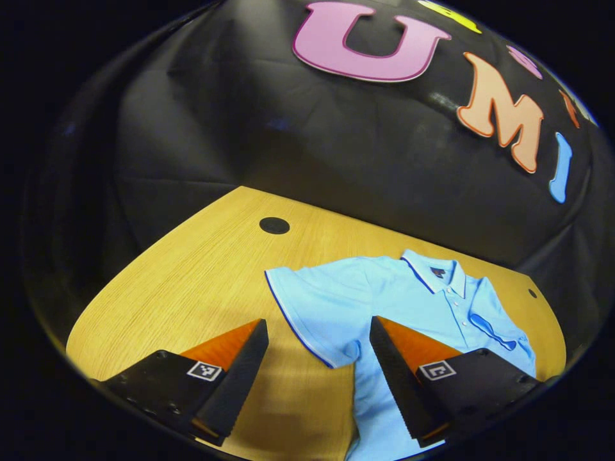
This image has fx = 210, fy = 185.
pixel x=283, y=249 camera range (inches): 12.3
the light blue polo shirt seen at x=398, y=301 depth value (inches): 9.8
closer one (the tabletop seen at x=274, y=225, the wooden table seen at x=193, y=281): wooden table
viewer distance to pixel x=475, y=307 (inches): 9.7
